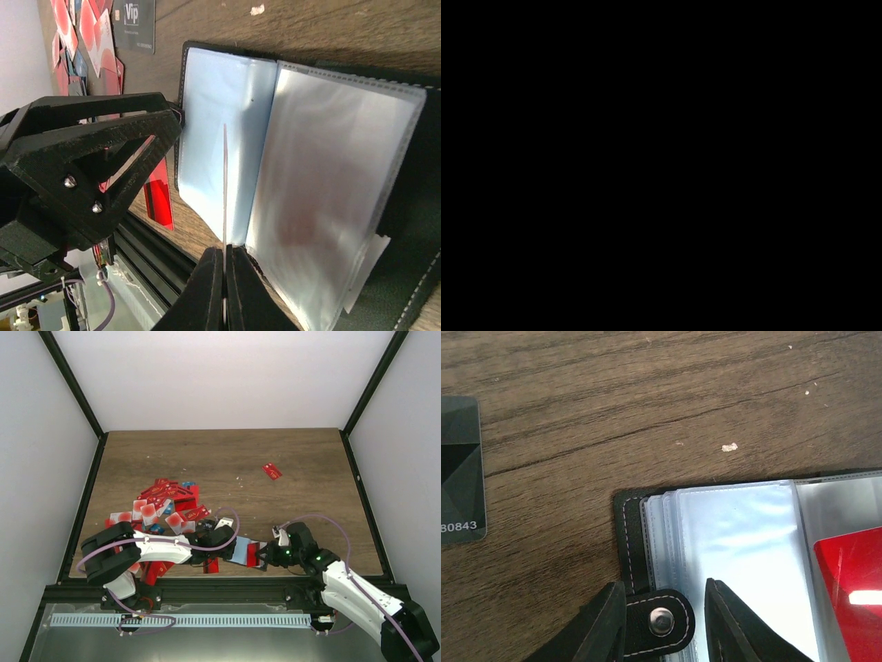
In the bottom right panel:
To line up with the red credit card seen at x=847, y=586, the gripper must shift right.
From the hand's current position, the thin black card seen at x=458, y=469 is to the left.
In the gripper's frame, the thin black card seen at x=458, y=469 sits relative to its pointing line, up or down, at 4.1 centimetres up.
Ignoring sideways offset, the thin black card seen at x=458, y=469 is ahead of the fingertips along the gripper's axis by 2.0 centimetres.
